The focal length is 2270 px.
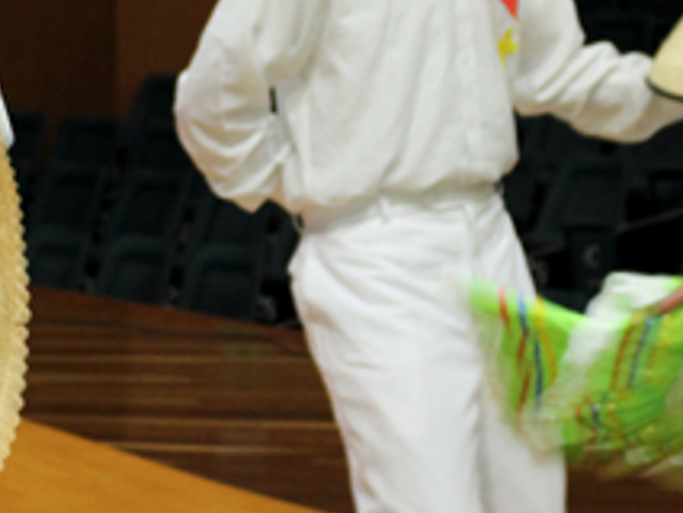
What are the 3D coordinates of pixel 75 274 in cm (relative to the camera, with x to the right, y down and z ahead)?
(-98, 7, 829)

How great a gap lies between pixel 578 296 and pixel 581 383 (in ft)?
13.1

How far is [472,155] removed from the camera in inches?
128

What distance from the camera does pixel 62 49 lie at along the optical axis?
10.4 metres

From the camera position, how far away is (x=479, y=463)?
3.24 meters

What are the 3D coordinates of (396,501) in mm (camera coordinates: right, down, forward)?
(73, 334, 3123)

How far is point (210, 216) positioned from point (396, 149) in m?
4.58

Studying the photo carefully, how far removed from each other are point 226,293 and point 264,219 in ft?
1.18

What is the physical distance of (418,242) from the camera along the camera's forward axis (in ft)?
10.6

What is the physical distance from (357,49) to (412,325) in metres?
0.41

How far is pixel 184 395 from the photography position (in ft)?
20.1

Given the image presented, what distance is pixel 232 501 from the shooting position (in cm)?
499

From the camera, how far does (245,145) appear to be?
3333 mm

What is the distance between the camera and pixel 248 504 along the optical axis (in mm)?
4963

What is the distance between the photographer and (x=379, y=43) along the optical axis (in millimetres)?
3254

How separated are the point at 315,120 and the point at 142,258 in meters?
4.58

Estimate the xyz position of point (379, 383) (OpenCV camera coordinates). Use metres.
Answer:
(0.05, 0.18, 3.17)

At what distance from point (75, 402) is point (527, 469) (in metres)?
3.00
